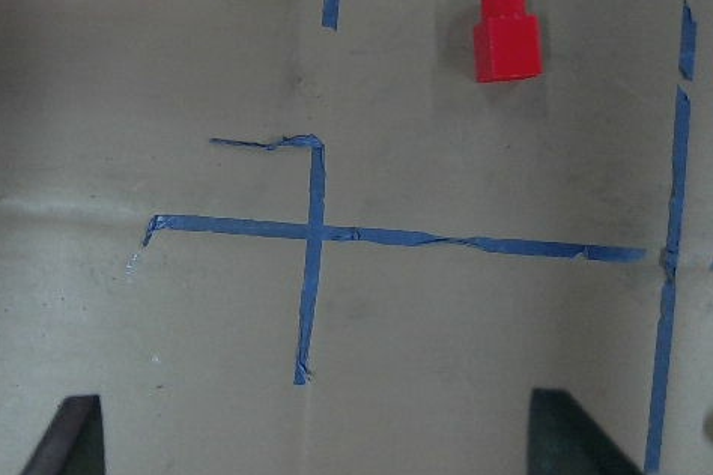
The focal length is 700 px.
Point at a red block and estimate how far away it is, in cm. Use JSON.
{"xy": [506, 35], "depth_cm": 42.9}
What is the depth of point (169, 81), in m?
0.459
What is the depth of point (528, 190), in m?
0.463
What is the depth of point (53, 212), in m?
0.460
